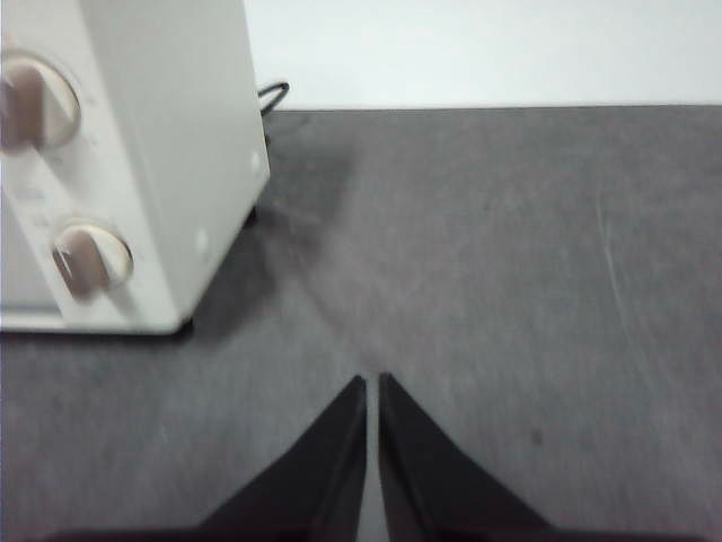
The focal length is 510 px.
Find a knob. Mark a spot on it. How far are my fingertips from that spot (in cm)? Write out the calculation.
Where the fingertips would meet: pixel (374, 391), depth ≈ 12.3 cm
Knob: pixel (94, 262), depth ≈ 23.8 cm
Ahead = object depth - fingertip depth = 23.8 - 12.3 = 11.5 cm
Right of the fingertips ≈ -12.9 cm
Down from the fingertips ≈ -3.3 cm
Straight-line distance = √(ahead² + right² + down²) = √(11.5² + (-12.9)² + (-3.3)²) = 17.6 cm
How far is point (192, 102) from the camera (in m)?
0.277
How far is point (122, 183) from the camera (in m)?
0.223
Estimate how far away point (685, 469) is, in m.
0.227
